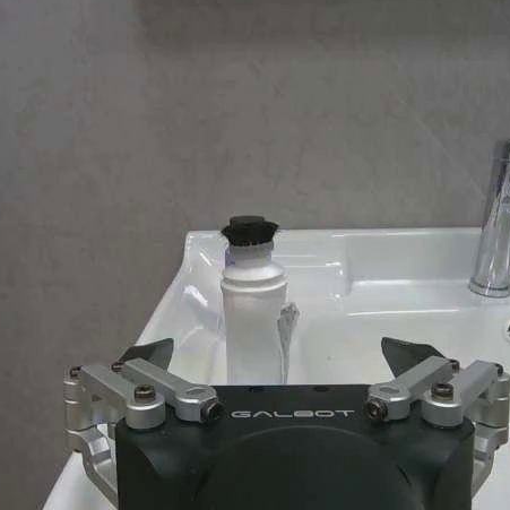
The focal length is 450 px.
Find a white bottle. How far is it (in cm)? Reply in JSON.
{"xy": [255, 281], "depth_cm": 24.7}
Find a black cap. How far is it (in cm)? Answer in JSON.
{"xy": [244, 230], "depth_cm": 24.9}
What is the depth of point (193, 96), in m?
0.571
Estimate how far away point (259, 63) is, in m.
0.562
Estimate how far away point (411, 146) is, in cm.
58.9
